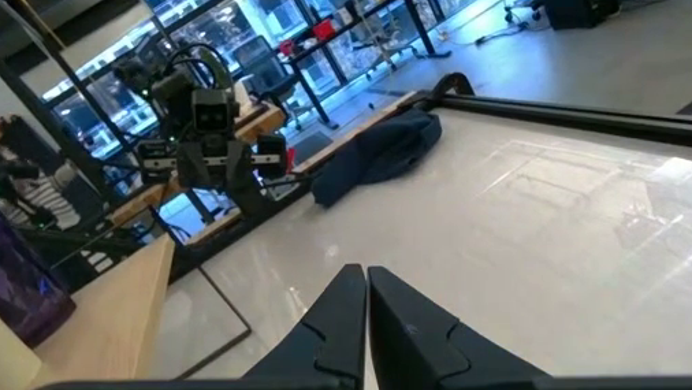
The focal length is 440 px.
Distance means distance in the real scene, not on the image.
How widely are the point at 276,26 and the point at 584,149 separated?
13.612ft

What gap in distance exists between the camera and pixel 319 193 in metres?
0.695

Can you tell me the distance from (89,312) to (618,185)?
0.465m

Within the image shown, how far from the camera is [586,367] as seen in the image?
270 mm

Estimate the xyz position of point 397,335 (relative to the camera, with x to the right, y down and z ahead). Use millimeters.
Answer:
(9, 24, 75)

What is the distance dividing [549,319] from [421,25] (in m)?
4.550

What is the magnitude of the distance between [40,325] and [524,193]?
458 millimetres

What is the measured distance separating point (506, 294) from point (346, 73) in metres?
4.287

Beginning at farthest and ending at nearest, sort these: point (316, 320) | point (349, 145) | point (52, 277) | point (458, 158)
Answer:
1. point (349, 145)
2. point (458, 158)
3. point (52, 277)
4. point (316, 320)

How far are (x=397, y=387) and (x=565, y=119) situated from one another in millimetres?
526

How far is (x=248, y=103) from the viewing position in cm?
193.6

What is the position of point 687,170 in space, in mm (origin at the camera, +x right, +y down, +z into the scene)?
(277, -20, 367)

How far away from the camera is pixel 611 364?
264 millimetres

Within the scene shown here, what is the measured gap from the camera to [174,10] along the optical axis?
3.997m

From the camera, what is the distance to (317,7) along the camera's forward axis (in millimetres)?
4229

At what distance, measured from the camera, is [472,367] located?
0.196 ft

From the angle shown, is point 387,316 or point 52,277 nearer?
point 387,316

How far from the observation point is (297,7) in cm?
420.4

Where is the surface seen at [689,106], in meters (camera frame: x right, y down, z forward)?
(1.495, -0.386, 1.970)

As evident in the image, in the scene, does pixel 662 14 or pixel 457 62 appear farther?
pixel 457 62

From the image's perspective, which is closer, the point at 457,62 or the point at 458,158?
the point at 458,158

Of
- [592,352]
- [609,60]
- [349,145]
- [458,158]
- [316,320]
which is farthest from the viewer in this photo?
[609,60]

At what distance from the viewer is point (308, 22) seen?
4.255 m
